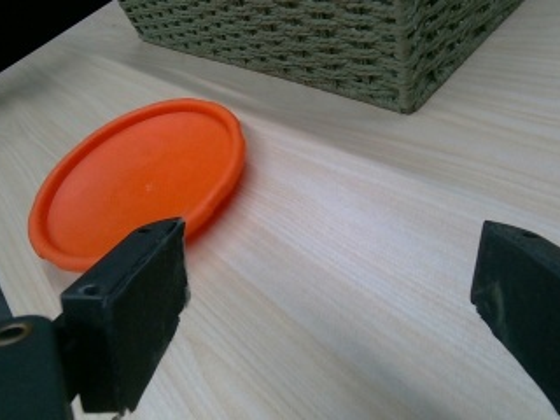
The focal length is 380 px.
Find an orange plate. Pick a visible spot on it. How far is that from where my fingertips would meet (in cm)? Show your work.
Where the fingertips would meet: at (321, 232), depth ≈ 11.2 cm
Orange plate: at (151, 170), depth ≈ 26.7 cm
Ahead = object depth - fingertip depth = 26.7 - 11.2 = 15.5 cm
Right of the fingertips ≈ -10.7 cm
Down from the fingertips ≈ -3.4 cm
Straight-line distance = √(ahead² + right² + down²) = √(15.5² + (-10.7)² + (-3.4)²) = 19.1 cm
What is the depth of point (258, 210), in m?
0.220
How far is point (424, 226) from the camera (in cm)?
17.9
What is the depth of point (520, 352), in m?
0.080
